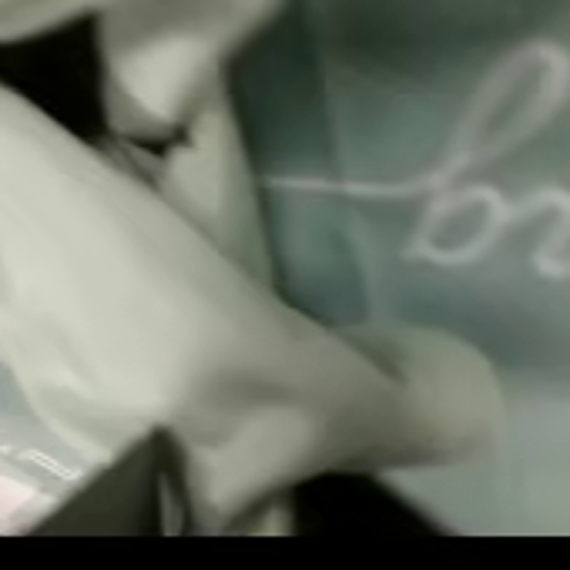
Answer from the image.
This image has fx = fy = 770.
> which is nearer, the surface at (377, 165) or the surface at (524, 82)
The surface at (524, 82) is in front.
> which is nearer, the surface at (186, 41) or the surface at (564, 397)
The surface at (186, 41) is in front.
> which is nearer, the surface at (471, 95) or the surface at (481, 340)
The surface at (471, 95) is in front.
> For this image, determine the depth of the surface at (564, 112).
Maybe 128 mm.
